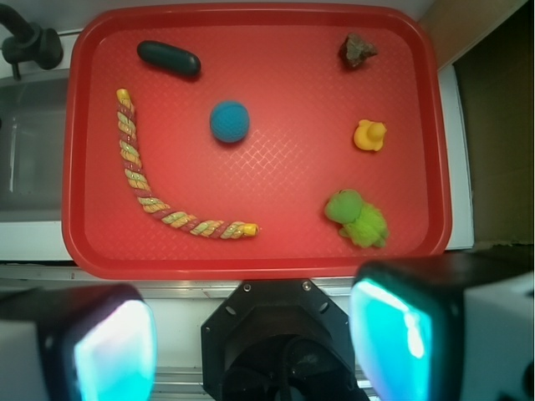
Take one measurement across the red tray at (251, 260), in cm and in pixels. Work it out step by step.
Actual span: about 37.8 cm
Opposite edges: (65, 141), (444, 141)
Span in pixels = 444 - 65 = 379 px
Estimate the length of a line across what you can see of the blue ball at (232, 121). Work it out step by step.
Actual span: about 3.7 cm
Opposite edges: (210, 121), (249, 121)
Span in pixels = 249 - 210 = 39 px
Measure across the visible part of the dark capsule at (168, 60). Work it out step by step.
Actual span: about 2.4 cm
Opposite edges: (165, 70), (173, 46)
Span in pixels = sqrt((173 - 165)^2 + (70 - 46)^2) = 25 px
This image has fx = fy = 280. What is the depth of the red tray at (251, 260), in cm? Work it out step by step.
Distance from the camera = focal length * actual span / span in pixels = 280 * 37.8 / 379 = 27.9 cm
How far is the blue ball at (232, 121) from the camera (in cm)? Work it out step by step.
Distance from the camera = focal length * actual span / span in pixels = 280 * 3.7 / 39 = 26.6 cm
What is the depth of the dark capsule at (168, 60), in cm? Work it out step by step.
Distance from the camera = focal length * actual span / span in pixels = 280 * 2.4 / 25 = 26.9 cm
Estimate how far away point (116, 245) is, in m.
0.265
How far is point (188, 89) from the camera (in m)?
0.278
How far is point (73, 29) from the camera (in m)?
0.283
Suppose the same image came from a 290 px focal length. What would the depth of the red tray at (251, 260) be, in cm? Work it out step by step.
Distance from the camera = focal length * actual span / span in pixels = 290 * 37.8 / 379 = 28.9 cm
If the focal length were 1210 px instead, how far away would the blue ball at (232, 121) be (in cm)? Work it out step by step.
Distance from the camera = focal length * actual span / span in pixels = 1210 * 3.7 / 39 = 114.8 cm
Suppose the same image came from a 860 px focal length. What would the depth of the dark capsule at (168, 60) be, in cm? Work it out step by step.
Distance from the camera = focal length * actual span / span in pixels = 860 * 2.4 / 25 = 82.6 cm
